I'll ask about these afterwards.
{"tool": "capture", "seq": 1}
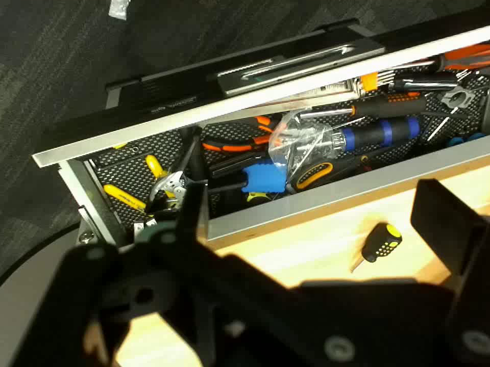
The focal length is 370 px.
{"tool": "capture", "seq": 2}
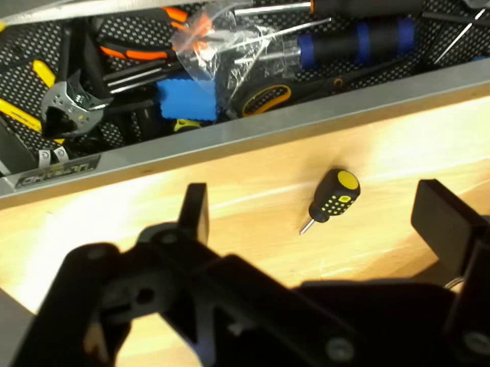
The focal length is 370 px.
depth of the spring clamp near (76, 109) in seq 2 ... 0.408m.
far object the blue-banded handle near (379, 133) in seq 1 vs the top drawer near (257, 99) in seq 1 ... The blue-banded handle.
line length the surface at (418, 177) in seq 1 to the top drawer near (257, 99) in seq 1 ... 0.298m.
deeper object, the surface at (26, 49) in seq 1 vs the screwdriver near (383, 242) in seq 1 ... The surface at (26, 49) in seq 1.
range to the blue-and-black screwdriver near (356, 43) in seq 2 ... 0.428m.
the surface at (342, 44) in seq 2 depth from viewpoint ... 0.427m.
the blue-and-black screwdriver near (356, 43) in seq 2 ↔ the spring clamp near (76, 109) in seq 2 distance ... 0.321m.
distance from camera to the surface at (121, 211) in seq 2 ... 0.417m.
